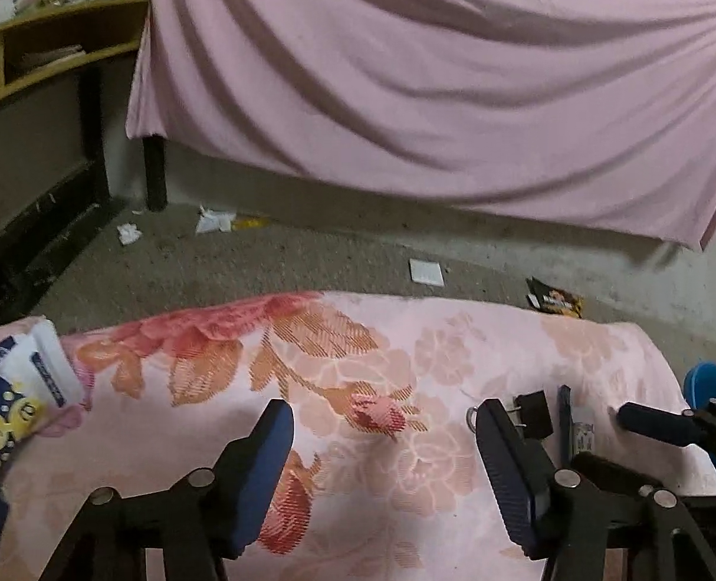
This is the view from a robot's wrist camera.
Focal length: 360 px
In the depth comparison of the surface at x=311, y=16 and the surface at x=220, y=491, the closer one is the surface at x=220, y=491.
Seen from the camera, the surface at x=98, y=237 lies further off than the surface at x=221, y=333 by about 29.6 inches.
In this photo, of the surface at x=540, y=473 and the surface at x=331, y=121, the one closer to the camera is the surface at x=540, y=473.
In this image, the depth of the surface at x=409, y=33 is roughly 26.5 inches.
